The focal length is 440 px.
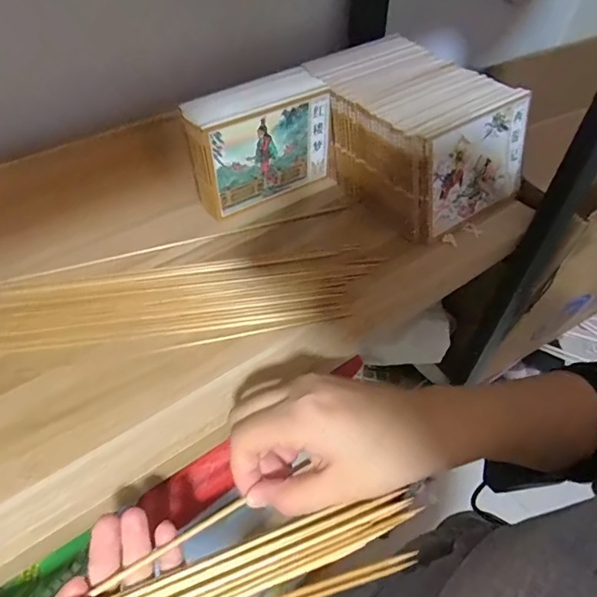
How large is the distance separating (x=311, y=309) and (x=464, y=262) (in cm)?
16.6

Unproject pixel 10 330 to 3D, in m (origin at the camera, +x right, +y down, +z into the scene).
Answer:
(-0.242, 0.027, 0.373)

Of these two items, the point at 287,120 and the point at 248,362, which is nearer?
the point at 248,362

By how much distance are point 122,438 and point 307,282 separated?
193 millimetres

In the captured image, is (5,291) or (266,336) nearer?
(266,336)

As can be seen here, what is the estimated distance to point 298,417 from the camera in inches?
9.19

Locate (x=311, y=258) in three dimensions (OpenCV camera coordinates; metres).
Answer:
(0.013, -0.037, 0.418)

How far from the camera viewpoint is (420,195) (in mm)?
402

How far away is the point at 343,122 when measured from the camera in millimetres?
441

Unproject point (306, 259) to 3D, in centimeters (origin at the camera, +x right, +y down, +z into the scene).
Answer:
(0.8, -3.6, 41.7)

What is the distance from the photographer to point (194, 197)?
0.462 metres

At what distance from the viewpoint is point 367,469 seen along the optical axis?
244 millimetres

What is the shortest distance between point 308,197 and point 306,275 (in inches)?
4.80

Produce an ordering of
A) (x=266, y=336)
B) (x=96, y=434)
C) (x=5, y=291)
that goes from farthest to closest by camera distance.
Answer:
(x=5, y=291) → (x=266, y=336) → (x=96, y=434)

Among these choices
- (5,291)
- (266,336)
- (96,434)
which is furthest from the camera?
(5,291)

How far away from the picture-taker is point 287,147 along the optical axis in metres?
0.448

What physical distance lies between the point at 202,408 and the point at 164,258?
16.5cm

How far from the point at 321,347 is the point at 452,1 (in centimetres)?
71.3

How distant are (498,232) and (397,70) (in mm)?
194

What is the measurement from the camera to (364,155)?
1.434 ft

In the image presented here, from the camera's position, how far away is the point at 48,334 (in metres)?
0.369

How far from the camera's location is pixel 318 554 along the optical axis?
264 mm
